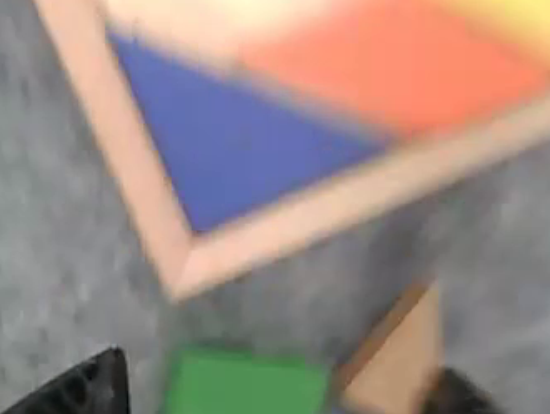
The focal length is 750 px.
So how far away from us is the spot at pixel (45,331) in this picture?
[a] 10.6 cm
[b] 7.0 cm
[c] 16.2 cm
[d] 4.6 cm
[c]
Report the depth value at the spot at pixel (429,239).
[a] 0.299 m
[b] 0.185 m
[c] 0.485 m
[b]
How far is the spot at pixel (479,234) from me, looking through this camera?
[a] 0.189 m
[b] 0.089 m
[a]
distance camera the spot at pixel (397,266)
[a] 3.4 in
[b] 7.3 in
[b]
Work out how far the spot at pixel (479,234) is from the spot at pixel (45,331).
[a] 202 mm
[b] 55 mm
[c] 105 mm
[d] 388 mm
[c]
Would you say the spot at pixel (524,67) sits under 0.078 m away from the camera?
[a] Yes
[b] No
[b]
